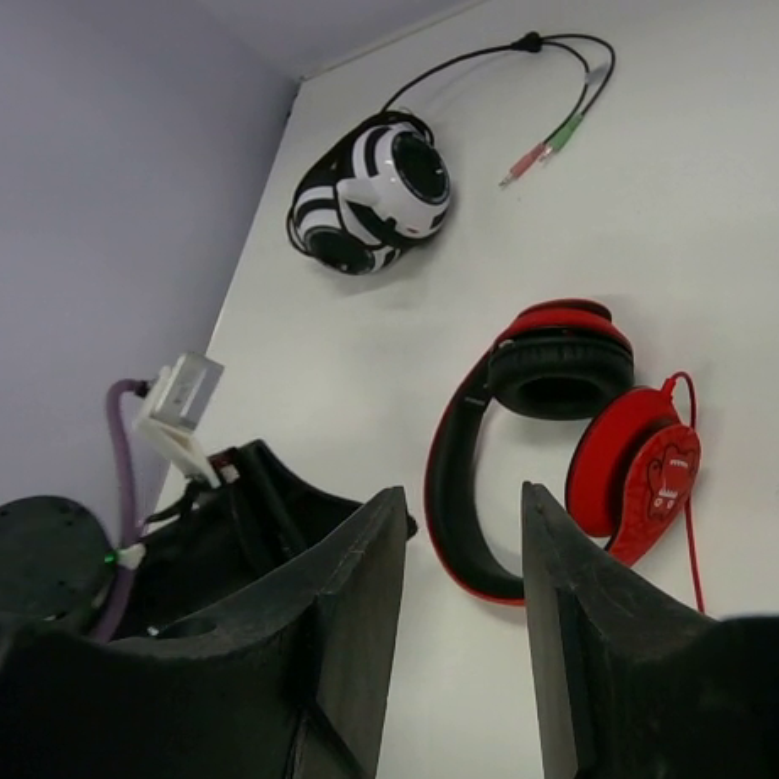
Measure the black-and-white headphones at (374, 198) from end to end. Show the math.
True span ≈ 14.3 cm
Edges: (312, 256), (433, 145)
Span in pixels = sqrt((433 - 312)^2 + (256 - 145)^2) = 164 px
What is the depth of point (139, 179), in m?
0.79
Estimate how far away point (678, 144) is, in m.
0.46
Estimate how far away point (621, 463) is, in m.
0.33
